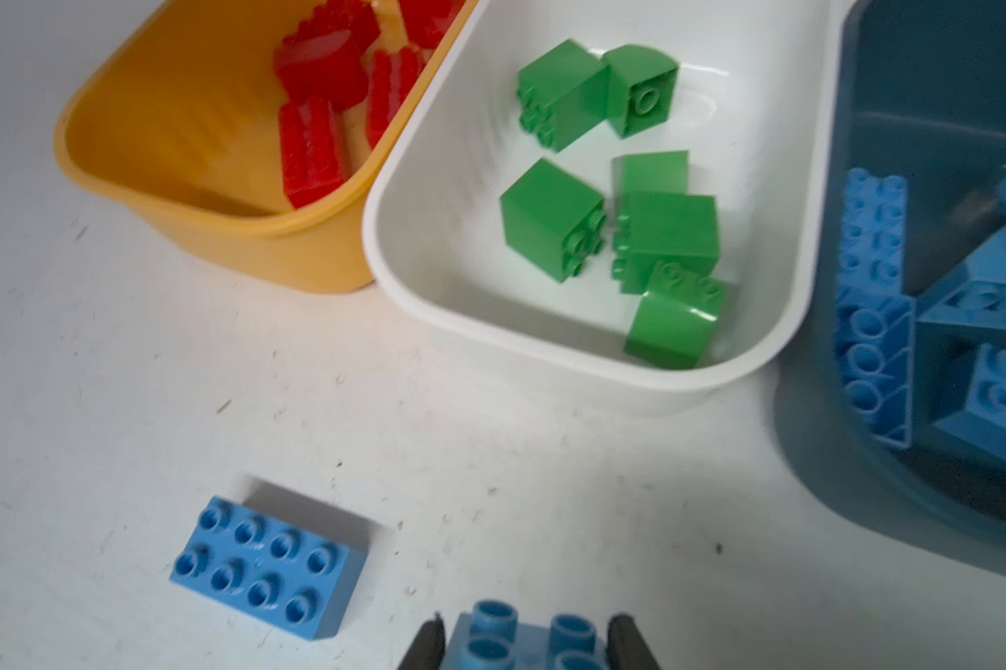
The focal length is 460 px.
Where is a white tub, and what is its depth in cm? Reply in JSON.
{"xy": [750, 27], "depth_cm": 25.4}
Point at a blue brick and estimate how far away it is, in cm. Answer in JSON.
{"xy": [275, 572], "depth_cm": 17.4}
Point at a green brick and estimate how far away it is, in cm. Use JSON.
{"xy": [553, 215], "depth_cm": 21.0}
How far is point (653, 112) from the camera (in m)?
0.267
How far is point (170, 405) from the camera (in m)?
0.226
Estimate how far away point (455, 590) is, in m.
0.185
